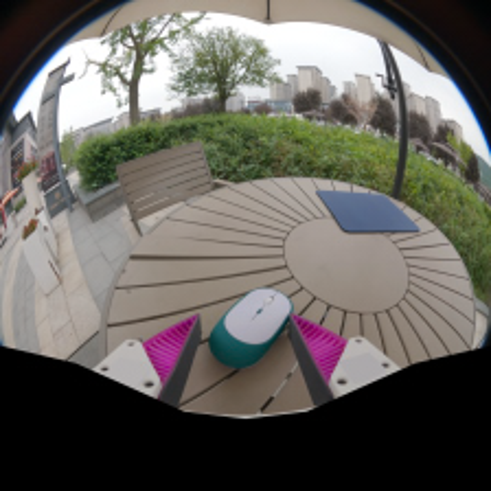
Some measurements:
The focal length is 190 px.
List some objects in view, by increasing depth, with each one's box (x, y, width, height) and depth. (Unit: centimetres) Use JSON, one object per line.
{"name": "teal and white mouse", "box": [208, 289, 86, 79], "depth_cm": 16.1}
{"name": "blue mouse pad", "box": [316, 191, 103, 41], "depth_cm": 39.3}
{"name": "brown slatted chair", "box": [116, 142, 110, 93], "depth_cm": 81.1}

